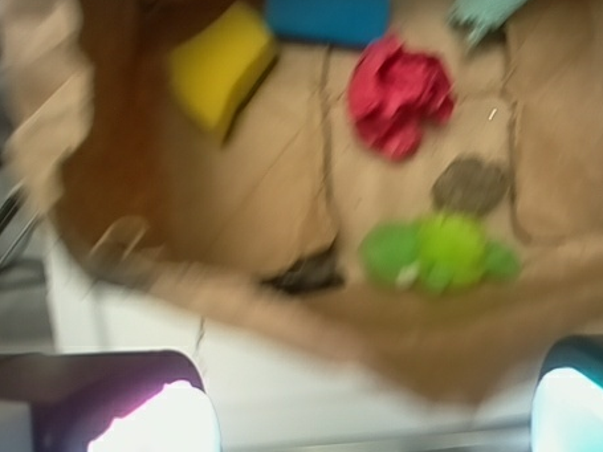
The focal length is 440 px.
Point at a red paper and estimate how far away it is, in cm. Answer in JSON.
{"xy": [399, 94], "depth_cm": 19.4}
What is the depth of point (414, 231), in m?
0.216
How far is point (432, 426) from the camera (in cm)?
23.5
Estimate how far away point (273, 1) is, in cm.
21.3
